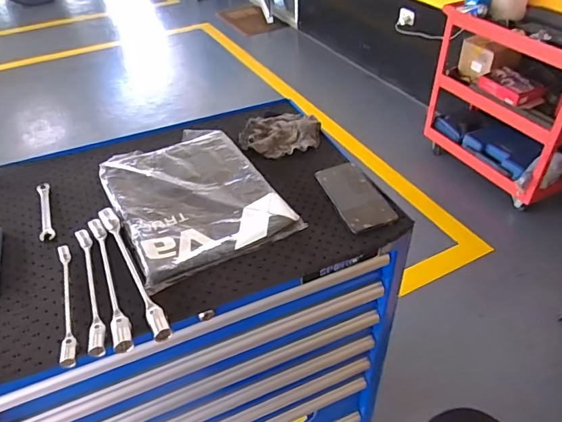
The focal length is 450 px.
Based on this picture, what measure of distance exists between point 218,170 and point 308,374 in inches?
18.49

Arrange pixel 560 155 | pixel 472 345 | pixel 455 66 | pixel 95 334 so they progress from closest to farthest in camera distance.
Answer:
pixel 95 334, pixel 472 345, pixel 560 155, pixel 455 66

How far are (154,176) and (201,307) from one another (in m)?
0.286

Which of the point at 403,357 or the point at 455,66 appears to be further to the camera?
the point at 455,66

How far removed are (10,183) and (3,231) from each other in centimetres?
12.7

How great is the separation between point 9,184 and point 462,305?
1678 millimetres

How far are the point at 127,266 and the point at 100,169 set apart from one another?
9.75 inches

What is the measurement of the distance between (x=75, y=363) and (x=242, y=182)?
36.8 cm

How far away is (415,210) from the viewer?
2.220m

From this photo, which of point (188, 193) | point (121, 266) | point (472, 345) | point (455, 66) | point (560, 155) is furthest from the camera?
point (455, 66)

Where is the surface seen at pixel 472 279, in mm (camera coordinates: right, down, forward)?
(786, 283, 1871)

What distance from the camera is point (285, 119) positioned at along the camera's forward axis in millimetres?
916

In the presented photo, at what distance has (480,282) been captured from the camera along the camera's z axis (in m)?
1.843

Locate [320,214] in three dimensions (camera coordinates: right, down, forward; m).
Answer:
(0.063, 0.006, 0.724)

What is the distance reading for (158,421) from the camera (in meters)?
0.839

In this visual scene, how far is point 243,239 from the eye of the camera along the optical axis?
0.666 metres

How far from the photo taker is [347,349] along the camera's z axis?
0.906 m

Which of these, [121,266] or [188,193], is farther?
[188,193]

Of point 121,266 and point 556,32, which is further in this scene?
point 556,32

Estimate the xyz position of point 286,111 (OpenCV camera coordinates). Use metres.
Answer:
(0.011, -0.211, 0.965)

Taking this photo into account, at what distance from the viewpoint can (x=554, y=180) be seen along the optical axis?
2057 millimetres

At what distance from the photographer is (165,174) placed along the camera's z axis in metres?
0.790

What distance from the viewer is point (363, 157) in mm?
2514
